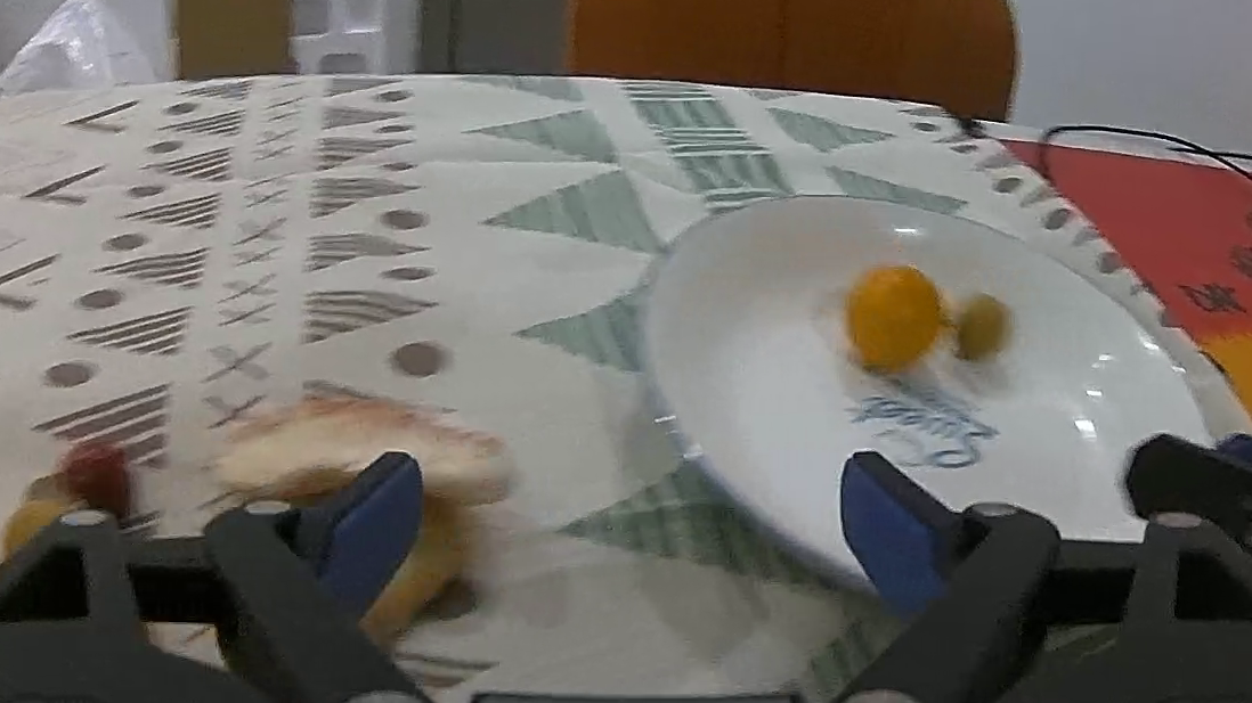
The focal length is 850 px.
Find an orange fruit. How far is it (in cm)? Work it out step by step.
Location: (893, 303)
Edges: (895, 266), (895, 372)
Size in pixels = 372 - 266 = 106 px
Actual size: about 3.9 cm
Depth = focal length * actual size / size in pixels = 850 * 3.9 / 106 = 31.3 cm
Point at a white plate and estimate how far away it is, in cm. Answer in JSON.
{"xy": [759, 386], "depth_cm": 29.1}
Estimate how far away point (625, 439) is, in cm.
26.8
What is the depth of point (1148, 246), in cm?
45.9
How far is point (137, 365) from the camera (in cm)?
25.4
